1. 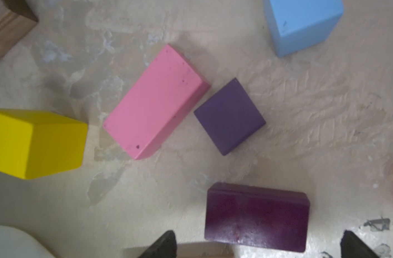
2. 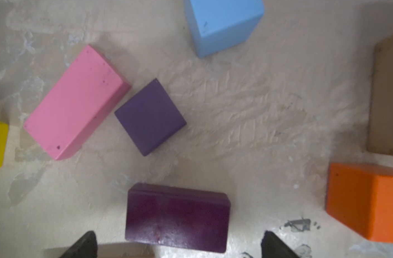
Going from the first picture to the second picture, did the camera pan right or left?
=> right
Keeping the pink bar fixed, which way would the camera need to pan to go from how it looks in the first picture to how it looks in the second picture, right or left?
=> right
